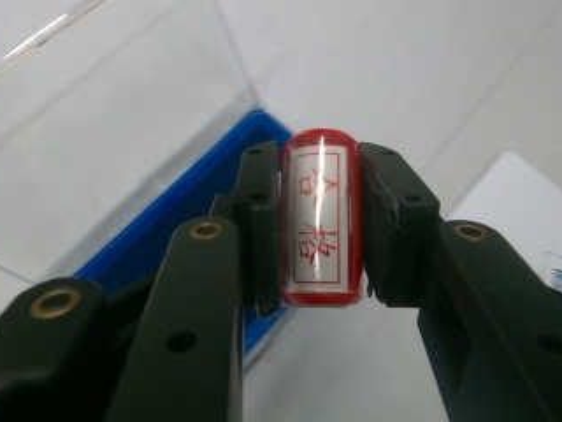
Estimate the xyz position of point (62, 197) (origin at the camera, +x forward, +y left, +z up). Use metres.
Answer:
(0.203, 0.115, 0.007)

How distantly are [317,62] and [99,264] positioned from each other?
0.17 meters

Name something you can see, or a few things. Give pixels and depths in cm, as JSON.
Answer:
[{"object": "red stamp", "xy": [320, 217], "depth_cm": 10.0}]

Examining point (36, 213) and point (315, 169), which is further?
point (36, 213)

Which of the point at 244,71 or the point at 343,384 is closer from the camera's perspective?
the point at 343,384

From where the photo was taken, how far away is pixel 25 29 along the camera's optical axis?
237 mm

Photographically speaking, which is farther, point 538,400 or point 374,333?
point 374,333

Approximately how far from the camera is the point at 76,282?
0.07m

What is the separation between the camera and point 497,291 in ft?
0.20

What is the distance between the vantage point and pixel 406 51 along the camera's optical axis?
0.23 metres

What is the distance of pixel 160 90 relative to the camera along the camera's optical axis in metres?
0.22

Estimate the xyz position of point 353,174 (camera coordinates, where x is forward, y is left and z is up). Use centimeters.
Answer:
(10.4, -2.0, 1.0)

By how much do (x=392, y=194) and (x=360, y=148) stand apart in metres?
0.03

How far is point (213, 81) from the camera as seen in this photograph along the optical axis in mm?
226

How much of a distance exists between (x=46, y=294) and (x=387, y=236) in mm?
67

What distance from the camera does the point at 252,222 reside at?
84 millimetres

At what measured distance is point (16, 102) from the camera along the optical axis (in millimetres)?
219

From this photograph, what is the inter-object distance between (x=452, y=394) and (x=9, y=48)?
28.8 centimetres
